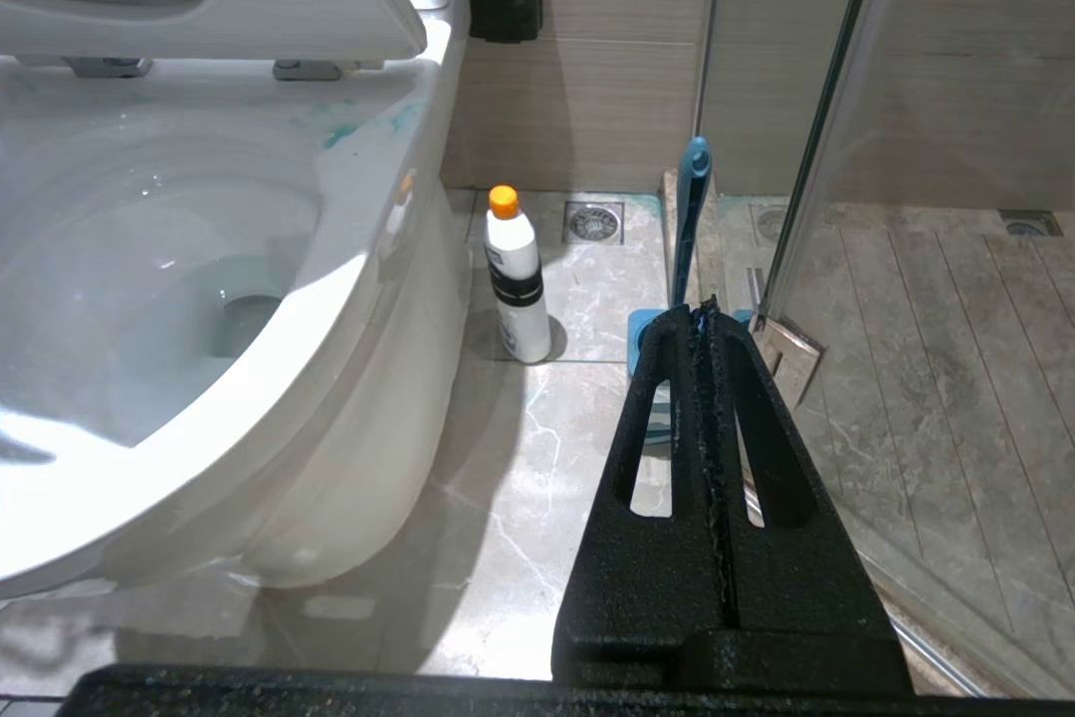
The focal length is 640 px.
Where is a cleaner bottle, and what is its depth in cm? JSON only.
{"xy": [513, 237], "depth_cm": 72.7}
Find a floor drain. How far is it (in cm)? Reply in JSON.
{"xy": [592, 217], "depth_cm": 107.3}
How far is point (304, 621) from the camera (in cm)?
69.0
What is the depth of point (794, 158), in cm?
45.4
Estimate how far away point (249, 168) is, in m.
0.594
